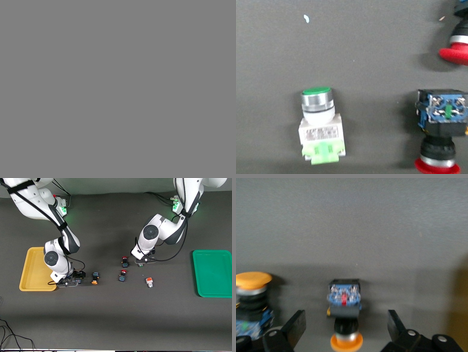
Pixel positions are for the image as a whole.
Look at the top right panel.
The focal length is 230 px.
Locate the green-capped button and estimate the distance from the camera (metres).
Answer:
(320, 128), 0.189 metres

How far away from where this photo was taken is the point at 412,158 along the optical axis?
0.764ft

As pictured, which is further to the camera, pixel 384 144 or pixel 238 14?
pixel 384 144

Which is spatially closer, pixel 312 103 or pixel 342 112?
pixel 312 103

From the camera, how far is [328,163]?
22.5 centimetres

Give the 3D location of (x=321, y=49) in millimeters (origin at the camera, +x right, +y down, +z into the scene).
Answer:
(-27, -33, 205)

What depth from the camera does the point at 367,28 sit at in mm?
206

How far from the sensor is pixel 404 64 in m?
0.215

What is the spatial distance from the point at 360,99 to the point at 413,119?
55mm

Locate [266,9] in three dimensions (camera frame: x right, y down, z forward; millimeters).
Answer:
(-72, -65, 194)

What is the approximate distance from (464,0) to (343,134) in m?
0.150

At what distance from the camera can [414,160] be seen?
23.3 centimetres

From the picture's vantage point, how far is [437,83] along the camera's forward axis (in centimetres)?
22.1

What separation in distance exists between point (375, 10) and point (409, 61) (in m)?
0.054

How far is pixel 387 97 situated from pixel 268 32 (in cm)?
12.1

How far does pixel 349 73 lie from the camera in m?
0.211

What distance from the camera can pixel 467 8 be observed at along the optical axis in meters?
0.190

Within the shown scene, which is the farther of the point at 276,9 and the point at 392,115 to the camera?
the point at 392,115
